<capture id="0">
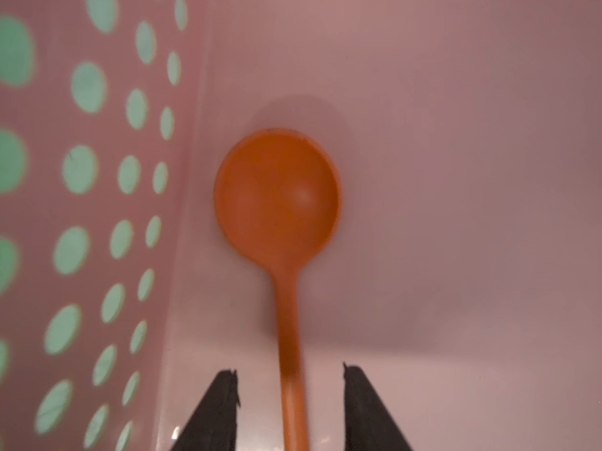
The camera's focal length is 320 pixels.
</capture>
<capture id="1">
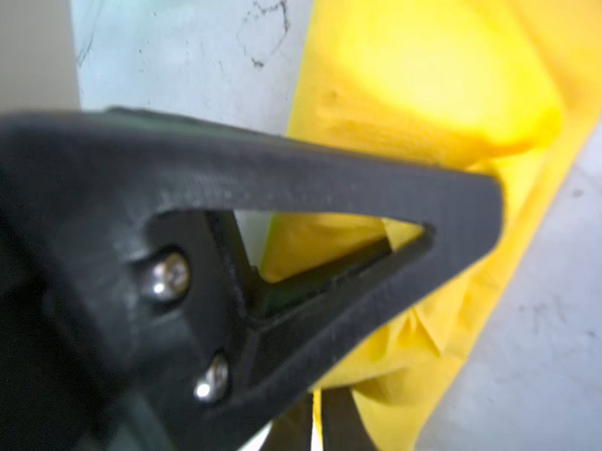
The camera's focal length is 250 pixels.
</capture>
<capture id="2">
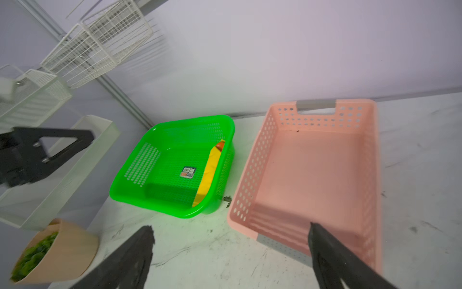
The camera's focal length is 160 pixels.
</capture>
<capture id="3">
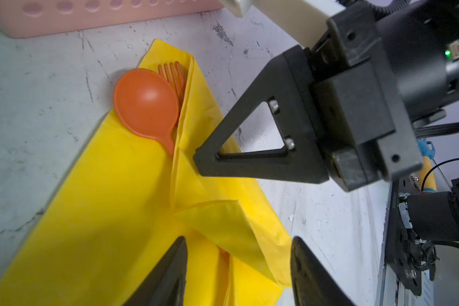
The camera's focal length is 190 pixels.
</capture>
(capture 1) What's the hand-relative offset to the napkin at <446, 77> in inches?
1.2 to the right / 3.5 up / 0.0 forward

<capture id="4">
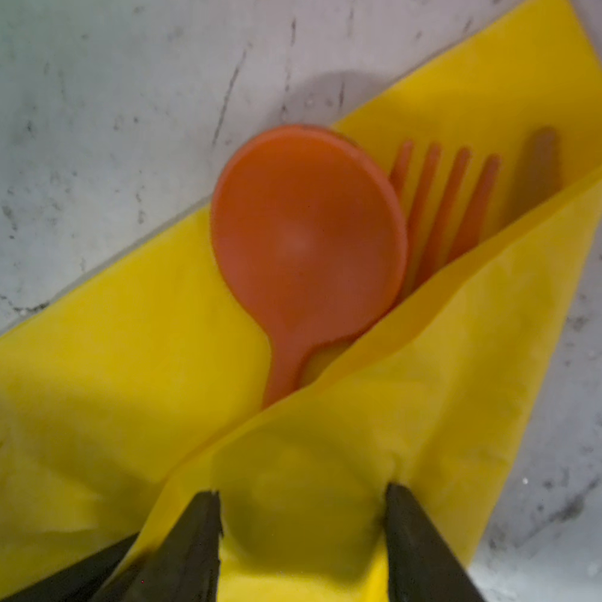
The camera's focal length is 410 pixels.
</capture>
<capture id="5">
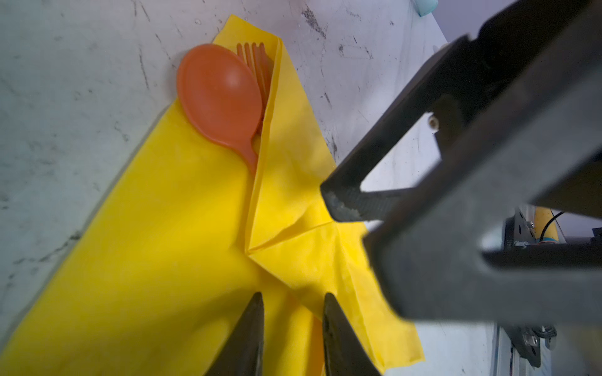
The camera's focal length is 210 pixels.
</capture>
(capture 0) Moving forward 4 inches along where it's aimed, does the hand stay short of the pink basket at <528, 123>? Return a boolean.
false

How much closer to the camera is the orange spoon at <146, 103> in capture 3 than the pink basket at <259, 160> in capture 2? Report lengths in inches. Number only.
10.0

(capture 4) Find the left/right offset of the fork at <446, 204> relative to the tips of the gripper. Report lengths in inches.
1.2 to the right

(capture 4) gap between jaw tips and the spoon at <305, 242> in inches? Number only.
2.3

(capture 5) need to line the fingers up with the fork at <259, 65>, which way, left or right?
left

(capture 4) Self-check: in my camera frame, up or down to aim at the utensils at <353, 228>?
up

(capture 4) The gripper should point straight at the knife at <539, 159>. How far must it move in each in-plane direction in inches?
1.9 to the right / 2.8 up

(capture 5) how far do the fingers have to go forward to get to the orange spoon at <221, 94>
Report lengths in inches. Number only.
1.9

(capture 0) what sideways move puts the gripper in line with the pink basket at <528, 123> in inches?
3.4 to the right

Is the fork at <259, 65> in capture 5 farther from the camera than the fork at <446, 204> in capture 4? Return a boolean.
true

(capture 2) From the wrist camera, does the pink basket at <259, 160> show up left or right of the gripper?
right

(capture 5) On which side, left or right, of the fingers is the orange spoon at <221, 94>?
left

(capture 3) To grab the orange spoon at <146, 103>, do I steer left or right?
left

